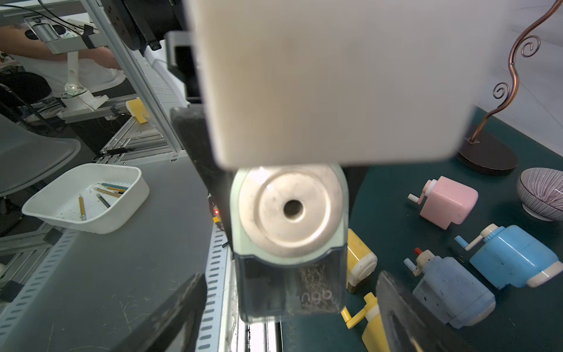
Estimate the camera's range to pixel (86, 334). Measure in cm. ~32 cm
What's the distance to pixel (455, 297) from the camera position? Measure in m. ~0.26 m
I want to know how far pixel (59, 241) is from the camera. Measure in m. ~0.45 m
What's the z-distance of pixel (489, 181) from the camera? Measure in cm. ~48 cm
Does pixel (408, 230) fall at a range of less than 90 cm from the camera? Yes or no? yes
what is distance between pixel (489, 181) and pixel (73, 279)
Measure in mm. ~929 mm
